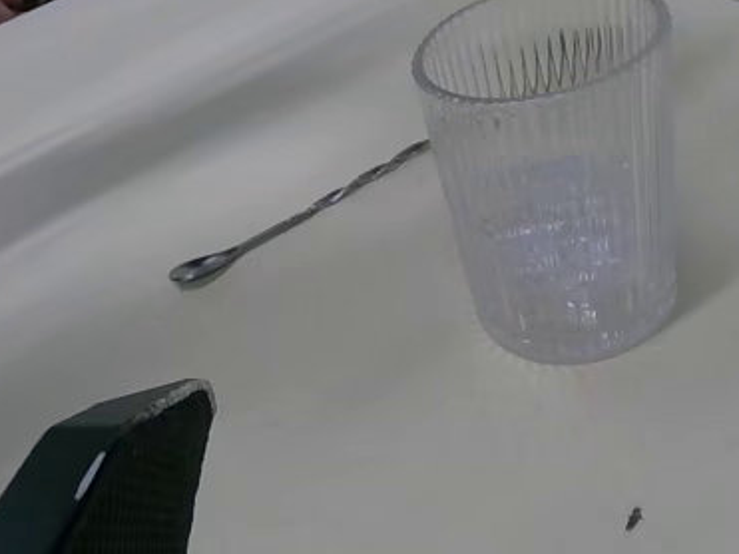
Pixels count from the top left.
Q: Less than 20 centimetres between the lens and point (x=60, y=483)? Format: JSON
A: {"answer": true}
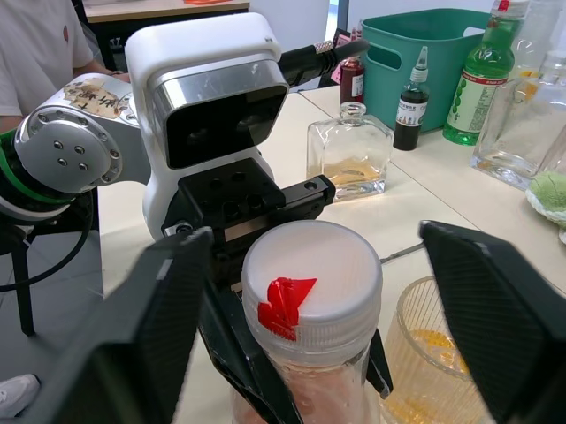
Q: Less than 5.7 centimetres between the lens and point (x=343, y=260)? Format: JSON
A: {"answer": false}
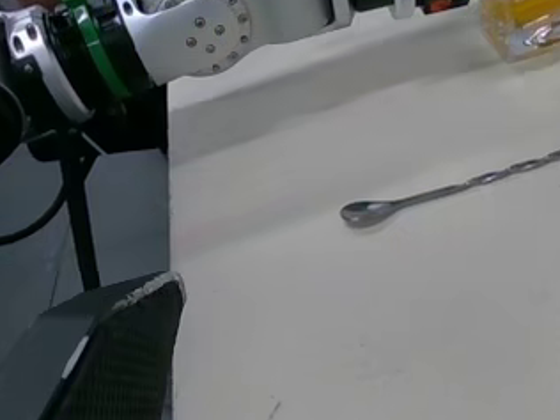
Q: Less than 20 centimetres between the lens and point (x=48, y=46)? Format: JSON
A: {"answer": false}
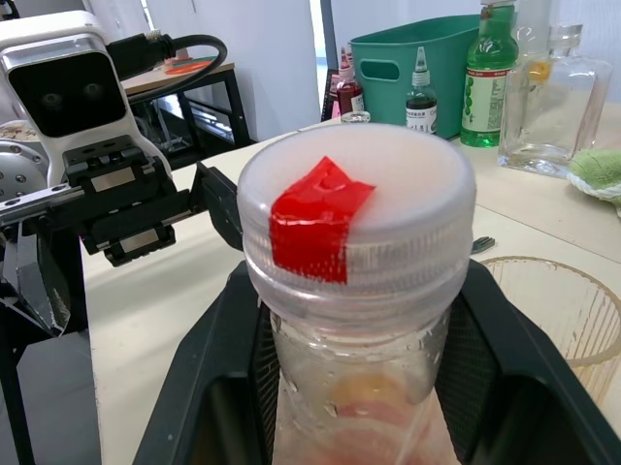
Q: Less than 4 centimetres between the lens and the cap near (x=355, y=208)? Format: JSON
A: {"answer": false}
